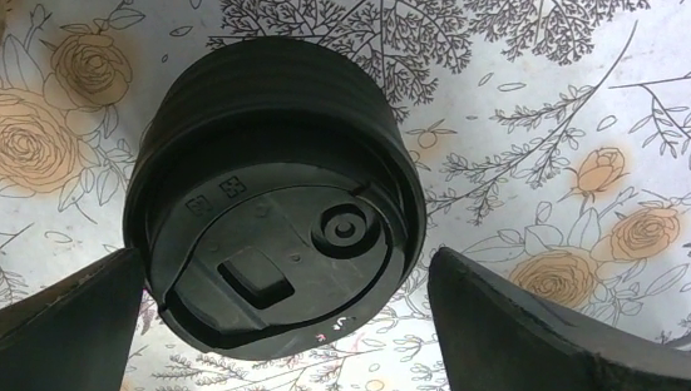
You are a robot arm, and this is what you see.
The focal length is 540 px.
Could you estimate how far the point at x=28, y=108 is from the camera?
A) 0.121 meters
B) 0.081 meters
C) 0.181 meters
C
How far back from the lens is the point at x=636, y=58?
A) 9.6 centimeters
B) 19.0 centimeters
B
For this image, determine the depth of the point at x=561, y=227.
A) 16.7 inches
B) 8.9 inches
B
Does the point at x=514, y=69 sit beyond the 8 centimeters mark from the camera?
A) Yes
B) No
A
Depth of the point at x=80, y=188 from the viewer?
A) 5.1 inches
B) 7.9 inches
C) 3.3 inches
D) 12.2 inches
B
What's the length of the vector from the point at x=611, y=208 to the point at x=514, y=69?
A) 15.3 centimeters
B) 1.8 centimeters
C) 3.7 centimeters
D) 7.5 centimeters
D
